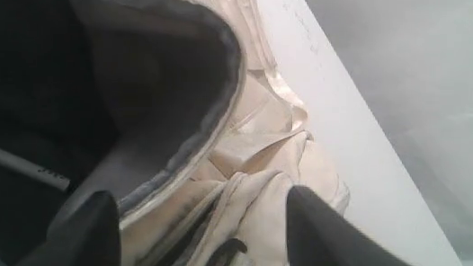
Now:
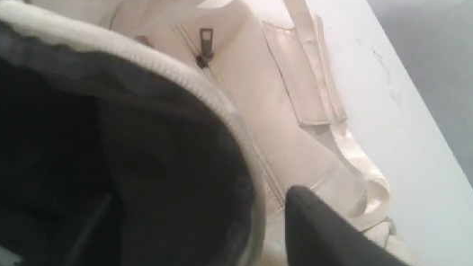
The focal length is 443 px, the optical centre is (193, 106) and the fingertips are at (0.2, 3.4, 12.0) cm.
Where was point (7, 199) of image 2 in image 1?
[28, 125]
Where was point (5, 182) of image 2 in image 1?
[27, 112]
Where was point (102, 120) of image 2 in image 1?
[97, 63]
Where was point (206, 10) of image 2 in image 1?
out of view
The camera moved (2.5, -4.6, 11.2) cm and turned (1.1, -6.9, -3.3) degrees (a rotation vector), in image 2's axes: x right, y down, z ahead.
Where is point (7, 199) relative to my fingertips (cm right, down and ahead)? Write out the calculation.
Same point in image 1: (28, 125)
Lens distortion: small
Corrected for the turn = (28, 125) rotated by (-1.1, 6.9, 3.3) degrees = (85, 125)
Parallax in x = 85 − 7 = 78 px
Pixels from centre = 85 − 193 = -108 px
Depth = (focal length × move right − pixels from centre × move ahead) ÷ parallax = (443 × 2.5 − (-108) × 11.2) ÷ 78 = (1107.5 − (-1209.6)) ÷ 78 = 2317.1 ÷ 78 = 29.7 cm
Right of the camera = (x − centre x) × depth ÷ focal length = (7 − 193) × 29.7 ÷ 443 = -12.5 cm
Down from the camera = (y − centre y) × depth ÷ focal length = (199 − 106) × 29.7 ÷ 443 = 6.2 cm
Offset = (right, down, depth) − fingertips = (-12.5, 6.2, 29.7) − (0.2, 3.4, 12.0) = (-12.7, 2.8, 17.7) cm
Between the fingers? no
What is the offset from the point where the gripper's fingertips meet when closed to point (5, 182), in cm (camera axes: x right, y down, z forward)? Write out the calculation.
Same point in image 1: (27, 112)
Lens distortion: small
Corrected for the turn = (27, 112) rotated by (-1.1, 6.9, 3.3) degrees = (85, 112)
Parallax in x = 85 − 5 = 80 px
Pixels from centre = 85 − 193 = -108 px
Depth = (focal length × move right − pixels from centre × move ahead) ÷ parallax = (443 × 2.5 − (-108) × 11.2) ÷ 80 = (1107.5 − (-1209.6)) ÷ 80 = 2317.1 ÷ 80 = 29.0 cm
Right of the camera = (x − centre x) × depth ÷ focal length = (5 − 193) × 29.0 ÷ 443 = -12.3 cm
Down from the camera = (y − centre y) × depth ÷ focal length = (182 − 106) × 29.0 ÷ 443 = 5.0 cm
Offset = (right, down, depth) − fingertips = (-12.3, 5.0, 29.0) − (0.2, 3.4, 12.0) = (-12.5, 1.6, 17.0) cm
Between the fingers? no
